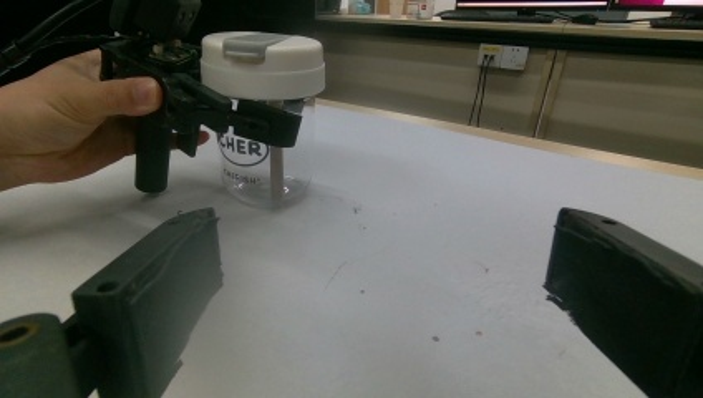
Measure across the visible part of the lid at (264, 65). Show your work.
True span ≈ 7.8 cm
Endpoints: (201, 65), (324, 65)
Span in pixels = 324 − 201 = 123 px
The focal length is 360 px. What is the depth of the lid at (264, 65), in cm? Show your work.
Depth = focal length × true span ÷ span in pixels = 360 × 7.8 ÷ 123 = 22.8 cm
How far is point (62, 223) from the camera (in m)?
0.255
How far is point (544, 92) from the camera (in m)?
1.311
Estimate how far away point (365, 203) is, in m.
0.286
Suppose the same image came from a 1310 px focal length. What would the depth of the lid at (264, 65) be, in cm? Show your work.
Depth = focal length × true span ÷ span in pixels = 1310 × 7.8 ÷ 123 = 83.1 cm
